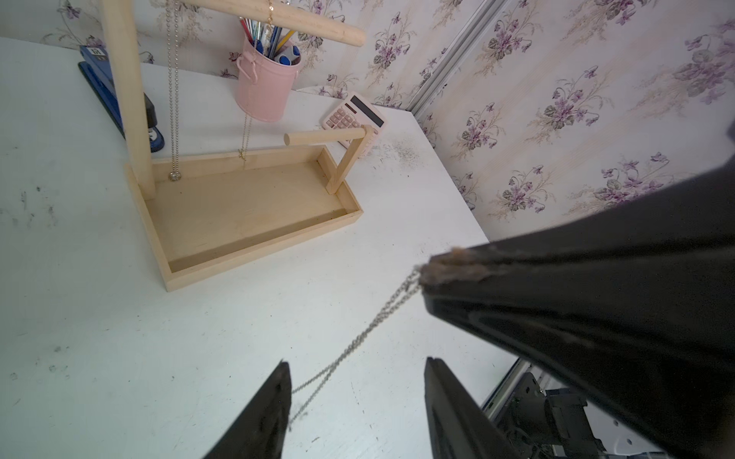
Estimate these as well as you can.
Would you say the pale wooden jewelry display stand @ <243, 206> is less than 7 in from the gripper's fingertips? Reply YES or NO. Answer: NO
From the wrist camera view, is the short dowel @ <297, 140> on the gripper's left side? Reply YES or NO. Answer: YES
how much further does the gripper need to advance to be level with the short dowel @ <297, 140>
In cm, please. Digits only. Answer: 26.1
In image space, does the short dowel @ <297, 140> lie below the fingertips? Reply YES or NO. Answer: NO
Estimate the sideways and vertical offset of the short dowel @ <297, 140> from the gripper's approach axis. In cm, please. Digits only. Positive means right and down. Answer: (-7.9, -3.4)
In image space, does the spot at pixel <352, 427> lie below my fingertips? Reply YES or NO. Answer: YES
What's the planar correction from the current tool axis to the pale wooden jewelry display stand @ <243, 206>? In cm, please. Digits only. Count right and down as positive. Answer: (-18.1, 6.4)
